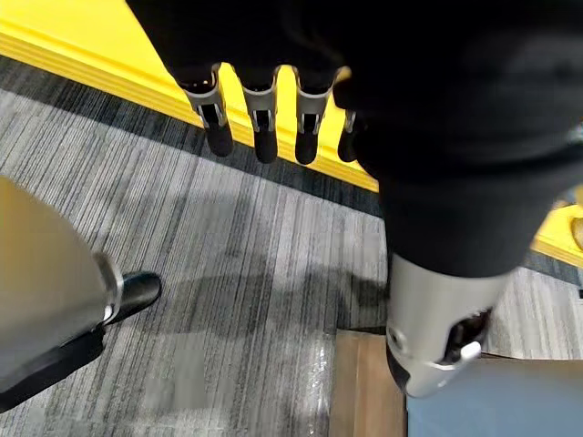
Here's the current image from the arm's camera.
Query: How much distance separates the camera from point (x=315, y=76) in metres?
Result: 0.103
Query: How far into the scene is point (x=98, y=231), counting from the camera in metres?
Result: 0.494
Query: please estimate depth for point (x=170, y=89)
Use metres.
Result: 0.363
Query: What depth does the camera see point (x=194, y=230) at in metres?
Result: 0.557
Query: Please tell me the depth of point (x=280, y=419) as seen from the camera. Use metres.
Result: 0.508
